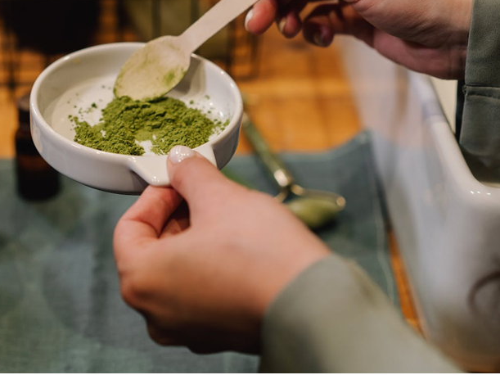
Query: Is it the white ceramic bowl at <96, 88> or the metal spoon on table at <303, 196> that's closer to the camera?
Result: white ceramic bowl
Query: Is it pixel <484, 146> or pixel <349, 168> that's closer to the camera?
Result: pixel <484, 146>
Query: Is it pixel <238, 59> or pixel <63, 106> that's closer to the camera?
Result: pixel <63, 106>
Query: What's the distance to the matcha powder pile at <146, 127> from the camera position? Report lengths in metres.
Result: 0.653
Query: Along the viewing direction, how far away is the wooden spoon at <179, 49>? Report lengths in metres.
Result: 0.672
